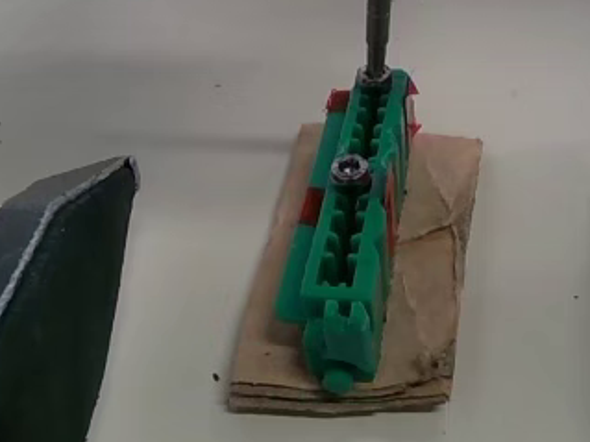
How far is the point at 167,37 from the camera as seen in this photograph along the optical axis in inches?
5.25

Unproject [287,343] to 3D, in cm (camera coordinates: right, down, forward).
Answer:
(-0.1, 1.5, 9.2)

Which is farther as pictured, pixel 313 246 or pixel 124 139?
pixel 124 139

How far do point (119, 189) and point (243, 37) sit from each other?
0.05 meters

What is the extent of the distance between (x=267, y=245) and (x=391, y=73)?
2.9 cm

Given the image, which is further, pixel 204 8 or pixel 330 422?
pixel 204 8

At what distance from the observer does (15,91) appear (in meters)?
0.13

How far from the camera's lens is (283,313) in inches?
3.42

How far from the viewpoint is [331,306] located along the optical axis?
81mm

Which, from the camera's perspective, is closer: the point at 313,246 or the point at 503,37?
the point at 313,246

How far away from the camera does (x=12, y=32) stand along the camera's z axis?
13.8cm

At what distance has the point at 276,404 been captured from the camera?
0.09 m

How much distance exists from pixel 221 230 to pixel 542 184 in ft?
0.15

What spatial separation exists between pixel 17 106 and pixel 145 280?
4.6 cm

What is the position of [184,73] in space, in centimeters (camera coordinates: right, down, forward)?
(-2.0, -2.6, 12.7)

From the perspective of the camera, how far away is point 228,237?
4.08 inches

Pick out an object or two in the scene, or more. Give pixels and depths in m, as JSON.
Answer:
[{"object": "green block", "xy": [350, 211], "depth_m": 0.091}]

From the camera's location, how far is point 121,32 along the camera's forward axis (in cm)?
13.5
